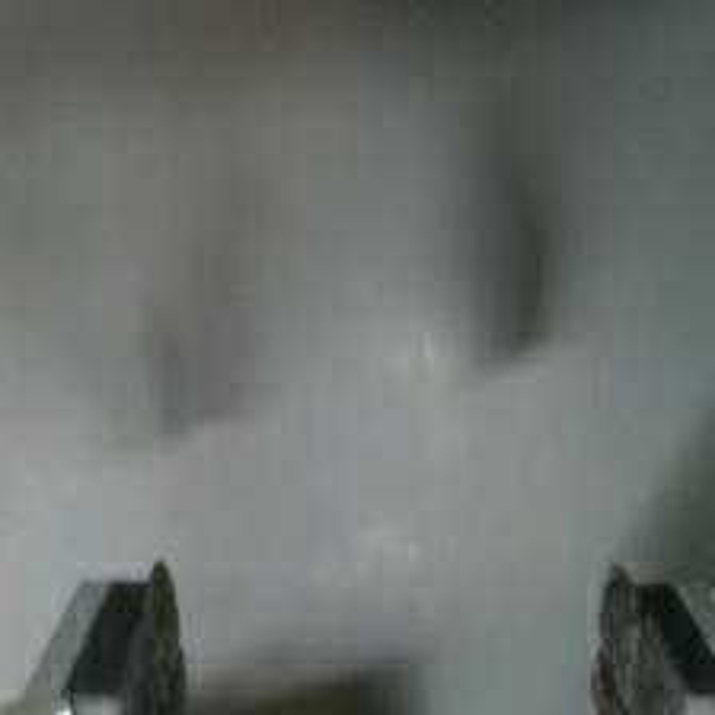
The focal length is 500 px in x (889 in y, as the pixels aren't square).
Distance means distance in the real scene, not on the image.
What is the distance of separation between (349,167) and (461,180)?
1.9 centimetres

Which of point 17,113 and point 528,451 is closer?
point 17,113

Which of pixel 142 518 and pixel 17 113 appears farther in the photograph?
pixel 142 518

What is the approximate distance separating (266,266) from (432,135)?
0.098 ft

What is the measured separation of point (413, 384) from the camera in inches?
3.79

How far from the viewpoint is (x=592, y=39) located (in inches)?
3.25

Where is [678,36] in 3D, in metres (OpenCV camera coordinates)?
(0.053, -0.030, 0.084)

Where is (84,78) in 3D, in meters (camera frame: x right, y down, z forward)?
(-0.040, -0.022, 0.072)

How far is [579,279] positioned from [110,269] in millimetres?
83

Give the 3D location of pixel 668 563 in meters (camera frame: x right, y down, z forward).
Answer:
(0.073, 0.029, 0.121)

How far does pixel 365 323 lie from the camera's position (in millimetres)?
90

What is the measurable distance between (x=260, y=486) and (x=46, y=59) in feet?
0.174

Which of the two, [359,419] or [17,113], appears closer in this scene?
[17,113]

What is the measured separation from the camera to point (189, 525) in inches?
3.91

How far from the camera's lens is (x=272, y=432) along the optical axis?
0.095m

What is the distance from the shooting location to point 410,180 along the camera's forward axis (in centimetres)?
8.3

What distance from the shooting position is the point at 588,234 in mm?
93

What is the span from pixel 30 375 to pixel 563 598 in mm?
114

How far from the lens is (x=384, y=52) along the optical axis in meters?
0.077

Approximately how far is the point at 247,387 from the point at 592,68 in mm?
66

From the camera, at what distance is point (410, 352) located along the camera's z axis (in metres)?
0.094
